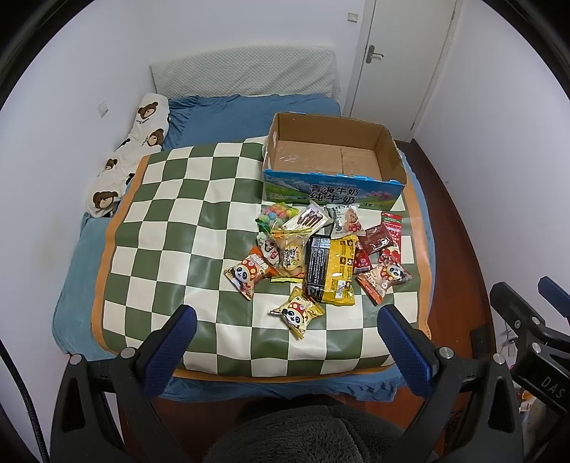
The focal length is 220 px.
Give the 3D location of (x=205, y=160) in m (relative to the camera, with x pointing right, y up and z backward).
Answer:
(-0.224, 0.227, -0.563)

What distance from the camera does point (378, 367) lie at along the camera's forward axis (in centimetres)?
43.4

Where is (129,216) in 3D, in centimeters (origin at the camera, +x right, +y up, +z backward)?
(-41.8, 6.7, -48.4)

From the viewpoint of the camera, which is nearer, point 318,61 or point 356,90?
point 318,61

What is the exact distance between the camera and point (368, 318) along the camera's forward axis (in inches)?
16.50

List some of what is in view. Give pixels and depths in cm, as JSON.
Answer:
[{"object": "checked mat", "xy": [171, 213], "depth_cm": 49.1}, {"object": "box", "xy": [331, 157], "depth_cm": 60.4}]

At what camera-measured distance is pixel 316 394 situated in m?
0.590

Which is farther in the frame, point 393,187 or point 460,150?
point 460,150

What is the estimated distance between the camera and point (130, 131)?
1.076m

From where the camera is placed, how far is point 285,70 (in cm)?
132.6

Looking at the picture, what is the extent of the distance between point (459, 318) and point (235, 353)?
62.13 inches

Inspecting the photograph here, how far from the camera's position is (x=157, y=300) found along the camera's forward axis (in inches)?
16.28

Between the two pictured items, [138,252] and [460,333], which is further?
[460,333]

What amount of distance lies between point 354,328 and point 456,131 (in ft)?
6.598

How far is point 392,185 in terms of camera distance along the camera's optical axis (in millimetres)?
430

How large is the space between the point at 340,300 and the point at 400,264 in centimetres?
17.0

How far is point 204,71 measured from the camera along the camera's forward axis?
4.084ft

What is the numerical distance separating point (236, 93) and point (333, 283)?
1717 mm
